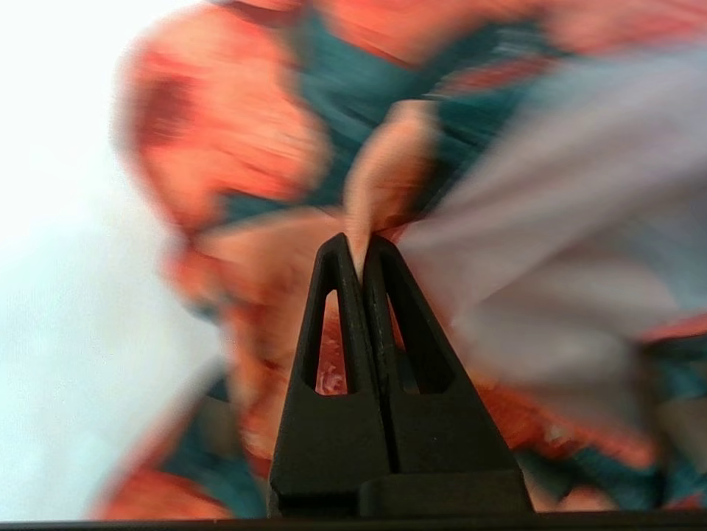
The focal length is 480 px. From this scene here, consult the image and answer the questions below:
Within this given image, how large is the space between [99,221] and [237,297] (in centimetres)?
7.4

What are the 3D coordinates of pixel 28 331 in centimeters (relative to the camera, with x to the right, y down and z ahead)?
(-13.7, 2.8, 18.8)

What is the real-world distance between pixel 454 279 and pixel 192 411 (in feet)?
0.375

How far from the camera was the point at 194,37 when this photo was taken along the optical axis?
0.644 ft

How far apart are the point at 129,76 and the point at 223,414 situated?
0.149 meters

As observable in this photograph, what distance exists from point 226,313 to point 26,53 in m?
0.151

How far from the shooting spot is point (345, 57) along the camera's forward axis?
0.199m

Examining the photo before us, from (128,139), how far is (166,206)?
3.6cm

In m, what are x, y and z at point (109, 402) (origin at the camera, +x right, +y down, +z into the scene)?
(-0.100, 0.056, 0.186)

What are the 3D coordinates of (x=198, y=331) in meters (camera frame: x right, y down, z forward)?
(-0.064, 0.027, 0.191)

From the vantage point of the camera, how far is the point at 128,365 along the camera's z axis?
0.616 ft

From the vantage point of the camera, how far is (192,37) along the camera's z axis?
0.644 ft

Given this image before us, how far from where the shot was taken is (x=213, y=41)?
0.646 ft

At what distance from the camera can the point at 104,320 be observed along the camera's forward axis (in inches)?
7.47

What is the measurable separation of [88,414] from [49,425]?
0.017 m

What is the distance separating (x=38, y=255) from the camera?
0.632ft

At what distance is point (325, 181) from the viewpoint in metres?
0.185

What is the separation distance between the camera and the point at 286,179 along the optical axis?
186 mm
